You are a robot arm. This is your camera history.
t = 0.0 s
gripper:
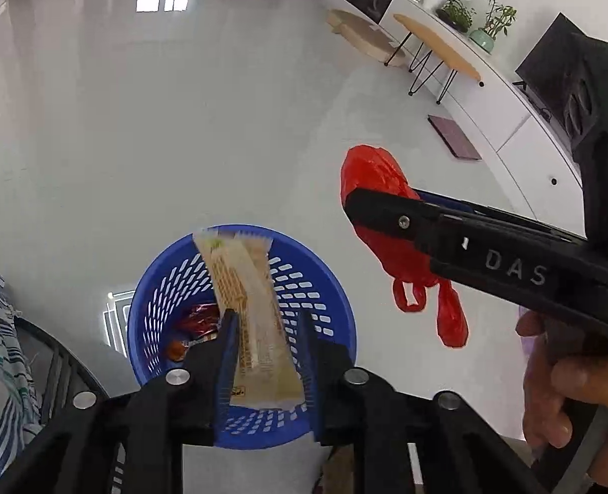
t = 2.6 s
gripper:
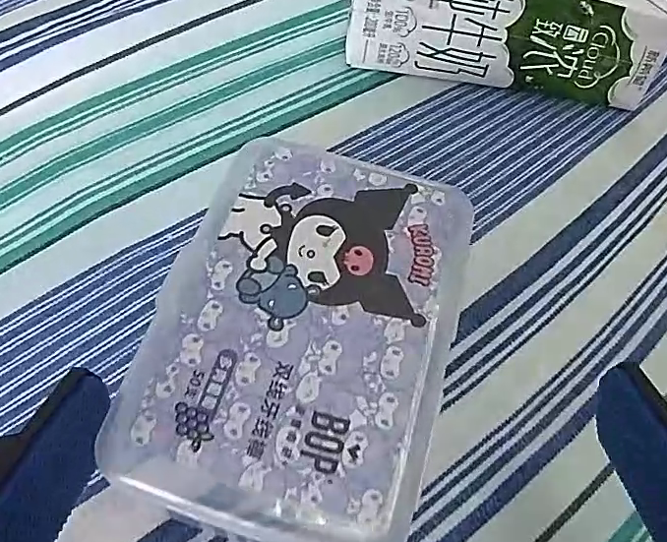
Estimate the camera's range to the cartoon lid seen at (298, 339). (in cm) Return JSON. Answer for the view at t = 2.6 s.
{"result_cm": 11.6}

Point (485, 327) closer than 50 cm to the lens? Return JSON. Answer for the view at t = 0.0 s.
{"result": false}

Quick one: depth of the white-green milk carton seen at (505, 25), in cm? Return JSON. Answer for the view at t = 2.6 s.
{"result_cm": 18.7}

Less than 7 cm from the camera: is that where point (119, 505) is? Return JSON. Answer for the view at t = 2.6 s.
{"result": false}

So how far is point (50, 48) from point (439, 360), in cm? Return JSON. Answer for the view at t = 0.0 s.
{"result_cm": 176.6}

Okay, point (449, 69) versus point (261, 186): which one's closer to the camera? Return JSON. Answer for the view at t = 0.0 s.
{"result": "point (261, 186)"}

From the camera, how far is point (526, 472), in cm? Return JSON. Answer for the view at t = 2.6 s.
{"result_cm": 13.7}

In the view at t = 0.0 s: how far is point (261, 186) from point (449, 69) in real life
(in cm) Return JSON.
{"result_cm": 137.3}

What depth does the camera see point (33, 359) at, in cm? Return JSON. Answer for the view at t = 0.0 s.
{"result_cm": 33.7}

